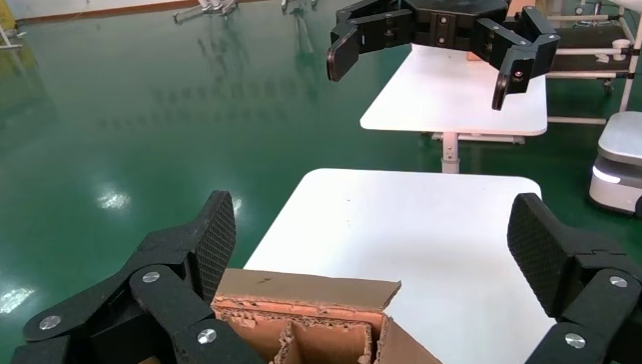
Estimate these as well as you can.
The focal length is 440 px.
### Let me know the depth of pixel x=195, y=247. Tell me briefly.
The image puts pixel x=195, y=247 at a depth of 4.9 inches.

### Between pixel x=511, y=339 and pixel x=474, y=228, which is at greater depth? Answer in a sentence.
Comparing how far pixel x=511, y=339 and pixel x=474, y=228 are from the camera, the farther is pixel x=474, y=228.

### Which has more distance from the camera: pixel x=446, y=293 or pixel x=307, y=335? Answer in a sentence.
When pixel x=307, y=335 and pixel x=446, y=293 are compared by camera distance, the farther is pixel x=446, y=293.

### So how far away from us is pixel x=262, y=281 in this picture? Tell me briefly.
Looking through the camera, pixel x=262, y=281 is about 18.9 inches away.

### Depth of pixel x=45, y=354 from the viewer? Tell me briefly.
Pixel x=45, y=354 is at a depth of 3.4 inches.

